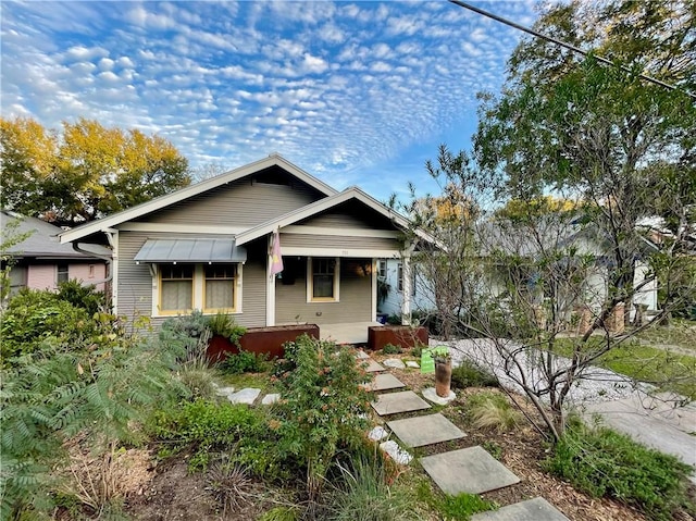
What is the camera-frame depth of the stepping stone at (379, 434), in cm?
388.5
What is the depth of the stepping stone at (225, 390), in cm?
531.2
